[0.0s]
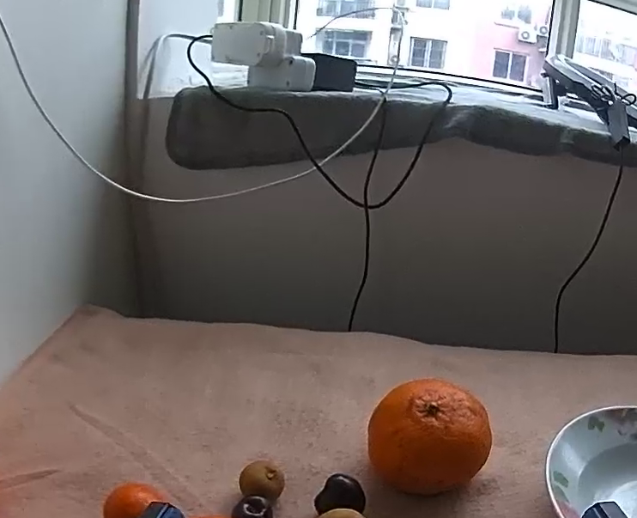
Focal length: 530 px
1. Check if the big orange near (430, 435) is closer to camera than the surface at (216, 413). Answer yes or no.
Yes
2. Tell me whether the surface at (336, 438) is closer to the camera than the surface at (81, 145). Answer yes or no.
Yes
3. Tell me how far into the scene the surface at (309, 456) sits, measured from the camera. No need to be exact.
About 31 centimetres
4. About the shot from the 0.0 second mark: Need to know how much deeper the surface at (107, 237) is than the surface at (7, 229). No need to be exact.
About 18 centimetres
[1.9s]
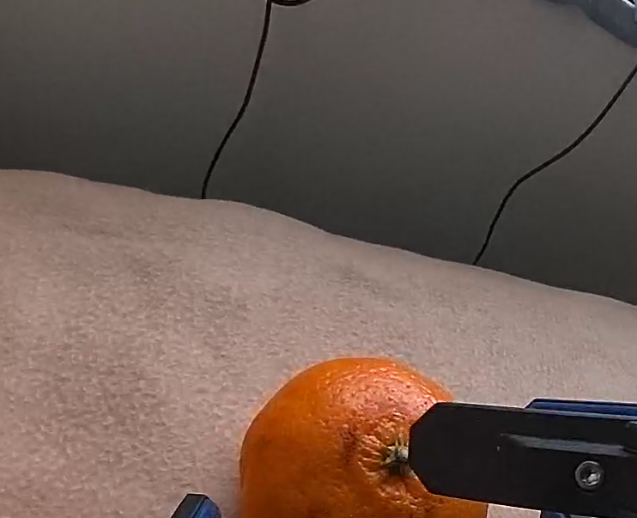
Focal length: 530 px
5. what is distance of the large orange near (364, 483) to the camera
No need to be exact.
About 11 centimetres
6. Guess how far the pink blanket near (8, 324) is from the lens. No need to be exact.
About 17 centimetres
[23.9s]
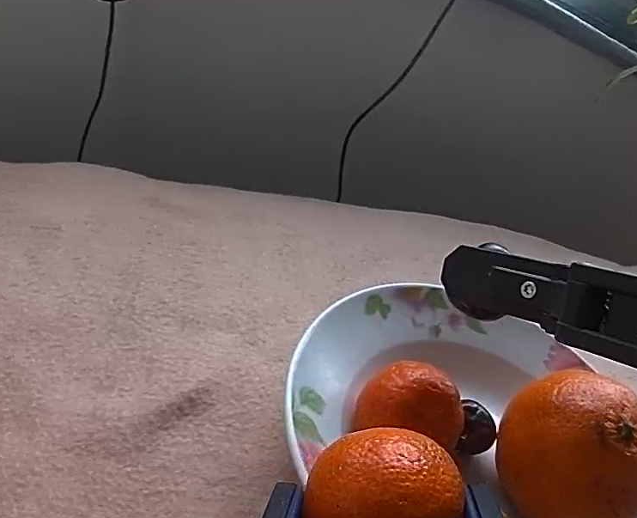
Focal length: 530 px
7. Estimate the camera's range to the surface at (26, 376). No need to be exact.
About 18 centimetres
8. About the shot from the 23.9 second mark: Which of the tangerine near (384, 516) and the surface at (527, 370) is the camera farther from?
The surface at (527, 370)
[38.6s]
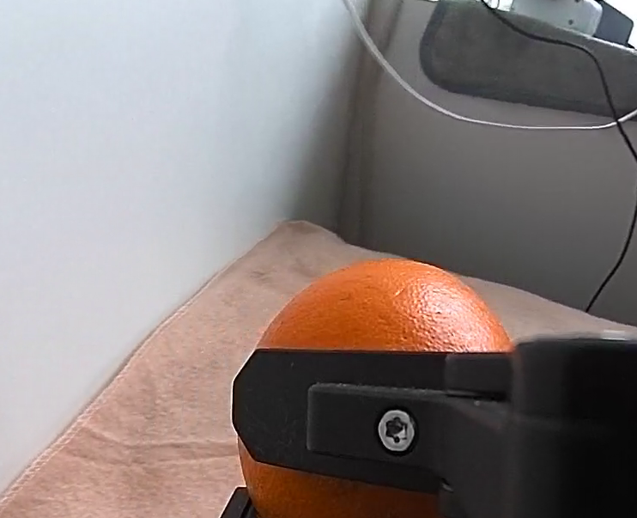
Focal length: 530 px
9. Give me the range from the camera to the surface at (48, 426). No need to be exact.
About 18 centimetres
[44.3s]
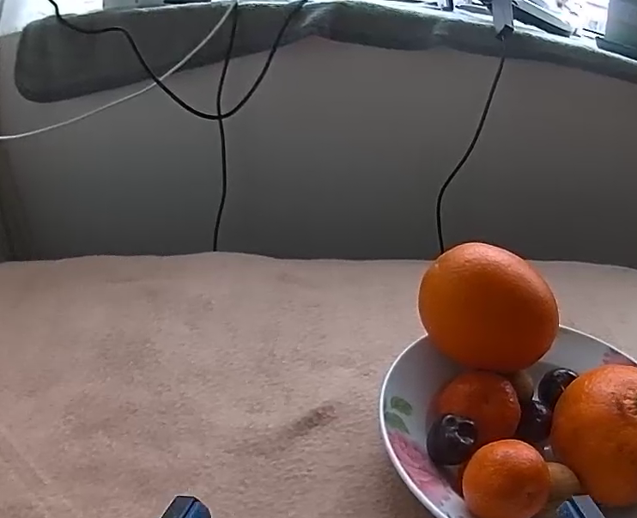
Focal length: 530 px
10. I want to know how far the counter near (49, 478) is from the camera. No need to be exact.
About 23 centimetres
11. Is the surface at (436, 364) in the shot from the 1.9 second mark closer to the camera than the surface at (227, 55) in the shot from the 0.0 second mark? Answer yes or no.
Yes
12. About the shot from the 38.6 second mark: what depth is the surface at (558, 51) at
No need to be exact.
About 40 centimetres
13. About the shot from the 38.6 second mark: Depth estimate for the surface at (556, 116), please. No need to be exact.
About 42 centimetres
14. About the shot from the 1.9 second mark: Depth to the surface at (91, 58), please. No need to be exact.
About 34 centimetres
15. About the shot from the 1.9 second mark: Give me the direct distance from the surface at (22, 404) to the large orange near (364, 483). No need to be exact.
About 12 centimetres
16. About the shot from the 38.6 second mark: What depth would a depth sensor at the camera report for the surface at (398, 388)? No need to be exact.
About 7 centimetres
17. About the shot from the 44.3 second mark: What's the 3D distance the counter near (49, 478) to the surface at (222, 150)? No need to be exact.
About 36 centimetres
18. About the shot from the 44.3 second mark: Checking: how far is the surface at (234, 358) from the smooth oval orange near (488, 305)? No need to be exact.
About 15 centimetres
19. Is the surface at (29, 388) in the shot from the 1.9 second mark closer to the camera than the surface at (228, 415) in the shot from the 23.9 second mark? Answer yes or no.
Yes
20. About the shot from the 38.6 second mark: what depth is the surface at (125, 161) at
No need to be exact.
About 20 centimetres
